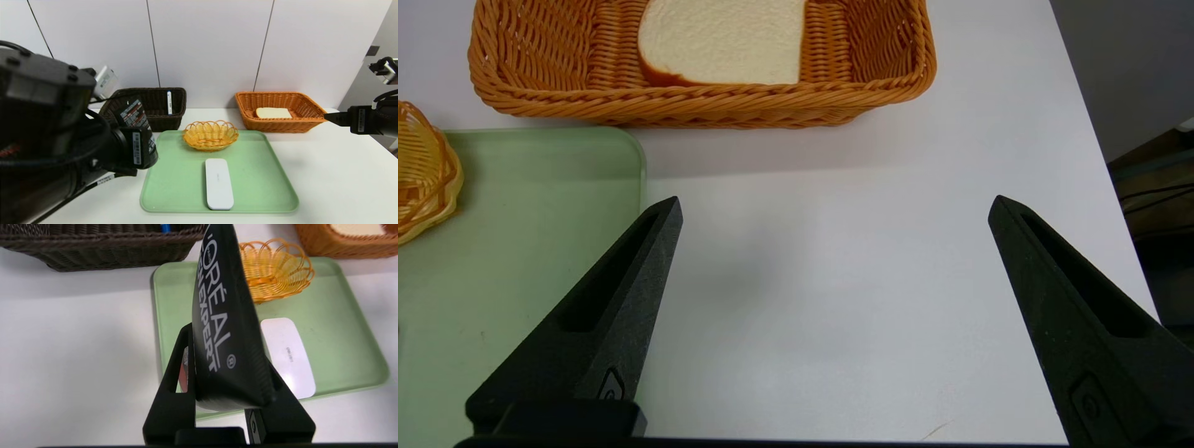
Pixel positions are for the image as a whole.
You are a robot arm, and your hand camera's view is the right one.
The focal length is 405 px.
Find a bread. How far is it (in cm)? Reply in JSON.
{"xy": [723, 40], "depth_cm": 32.2}
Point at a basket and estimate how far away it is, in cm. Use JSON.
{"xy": [696, 99], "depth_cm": 24.8}
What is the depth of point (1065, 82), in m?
0.394
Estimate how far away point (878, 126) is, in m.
0.357
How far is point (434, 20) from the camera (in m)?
0.347
